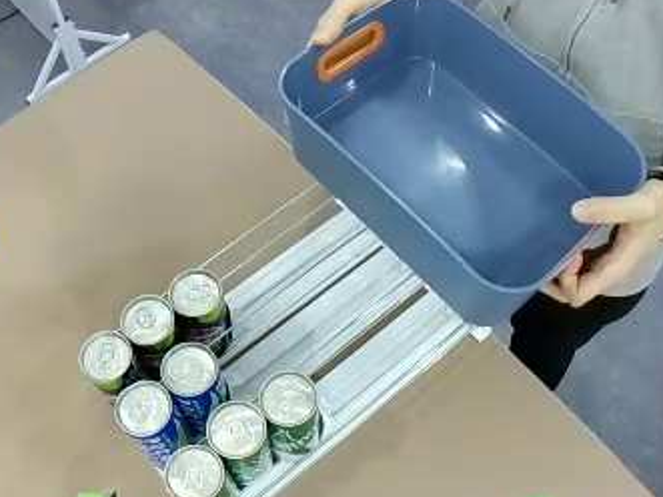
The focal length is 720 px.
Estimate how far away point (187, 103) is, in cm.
94.9
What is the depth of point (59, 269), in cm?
84.6
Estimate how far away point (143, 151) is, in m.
0.917
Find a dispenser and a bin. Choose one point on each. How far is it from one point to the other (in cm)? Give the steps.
Dispenser: at (353, 297), depth ≈ 81.0 cm
Bin: at (463, 155), depth ≈ 65.2 cm
Offset across the image ≈ 16.0 cm
Depth offset = 81.0 − 65.2 = 15.8 cm
Distance = √(offset across the image² + depth offset²) = √(16.0² + 15.8²) = 22.5 cm
